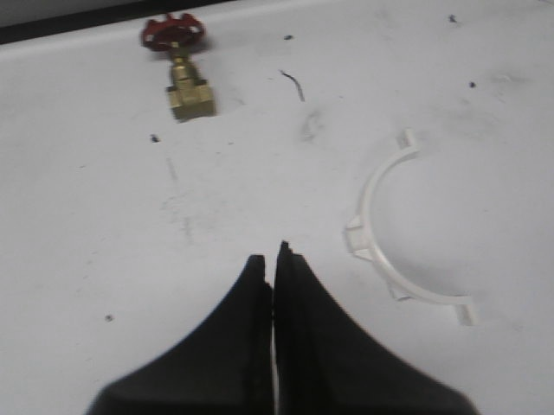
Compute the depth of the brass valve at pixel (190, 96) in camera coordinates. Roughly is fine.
13 inches
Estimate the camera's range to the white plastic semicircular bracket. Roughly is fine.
12 inches
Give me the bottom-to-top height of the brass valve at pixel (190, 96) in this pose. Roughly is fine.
2 inches
